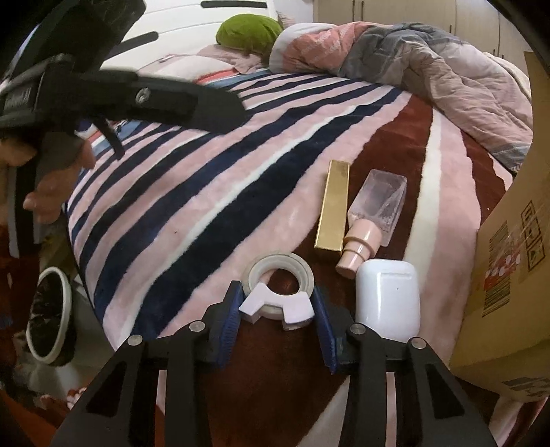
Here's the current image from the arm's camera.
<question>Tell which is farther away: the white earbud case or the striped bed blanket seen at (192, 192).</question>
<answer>striped bed blanket</answer>
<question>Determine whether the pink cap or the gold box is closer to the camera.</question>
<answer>pink cap</answer>
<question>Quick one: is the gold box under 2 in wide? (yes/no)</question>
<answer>yes</answer>
